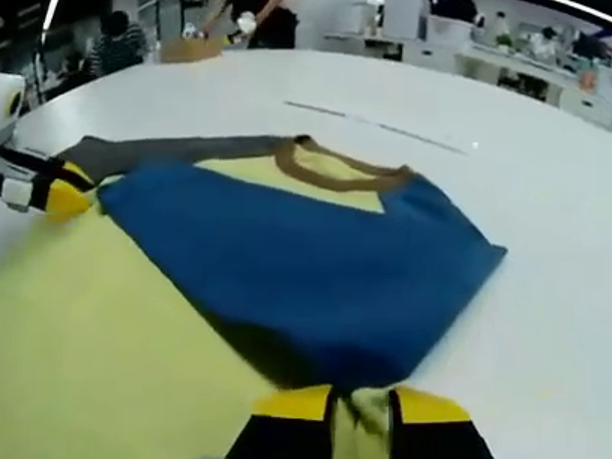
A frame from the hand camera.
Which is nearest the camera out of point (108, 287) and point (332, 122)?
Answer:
Point (108, 287)
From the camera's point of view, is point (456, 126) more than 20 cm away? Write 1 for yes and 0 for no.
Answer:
1
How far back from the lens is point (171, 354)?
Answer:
13.9 cm
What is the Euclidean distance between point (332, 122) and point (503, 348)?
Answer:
34.2 cm
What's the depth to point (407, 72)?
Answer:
72.5 cm
